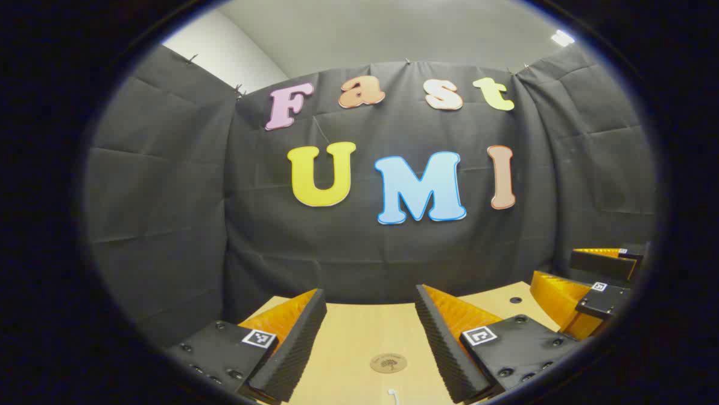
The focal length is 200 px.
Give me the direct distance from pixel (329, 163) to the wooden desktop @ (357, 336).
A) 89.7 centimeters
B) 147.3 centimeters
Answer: A
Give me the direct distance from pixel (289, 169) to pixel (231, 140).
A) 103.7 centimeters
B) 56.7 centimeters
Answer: B
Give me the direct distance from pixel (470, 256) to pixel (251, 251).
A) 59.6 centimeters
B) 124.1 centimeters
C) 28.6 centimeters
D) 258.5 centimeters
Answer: B
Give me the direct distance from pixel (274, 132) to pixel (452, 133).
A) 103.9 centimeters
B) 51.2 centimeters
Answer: A
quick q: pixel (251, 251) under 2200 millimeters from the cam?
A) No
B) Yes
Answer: B
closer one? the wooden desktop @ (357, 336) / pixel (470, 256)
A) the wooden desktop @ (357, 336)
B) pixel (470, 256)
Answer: A
